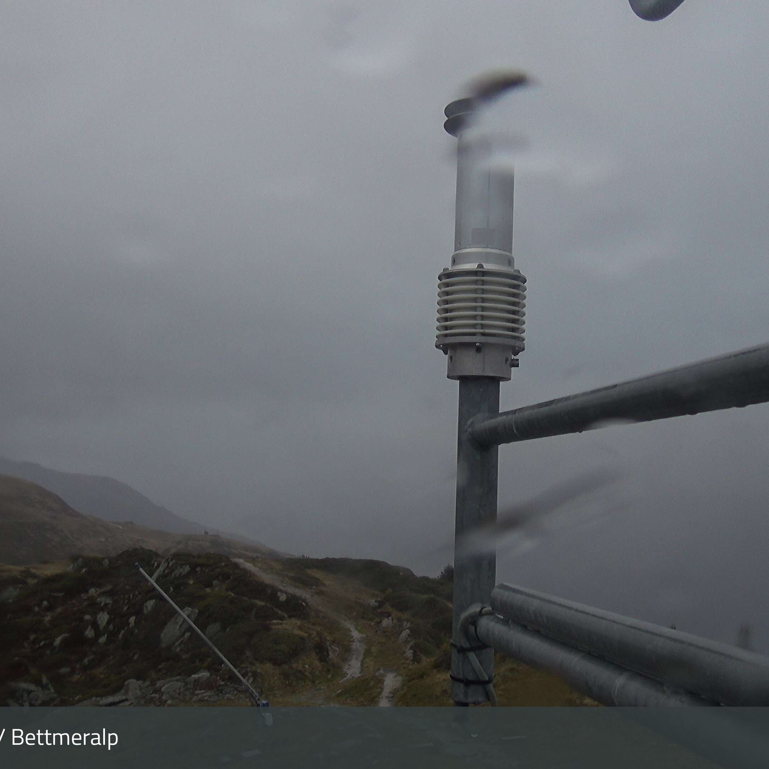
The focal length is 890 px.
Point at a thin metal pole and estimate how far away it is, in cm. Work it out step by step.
Position in the image: (467, 524)
Endpoints: (467, 702), (478, 376)
Size in pixels = √((478 - 467)² + (702 - 376)²) = 326 px
Real size ≈ 46.3 cm
Distance from the camera = focal length × real size / size in pixels = 890 × 46.3 / 326 = 126.4 cm
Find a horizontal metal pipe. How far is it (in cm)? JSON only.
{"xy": [688, 658], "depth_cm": 76.3}
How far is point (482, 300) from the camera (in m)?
1.30
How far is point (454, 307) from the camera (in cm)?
130.6
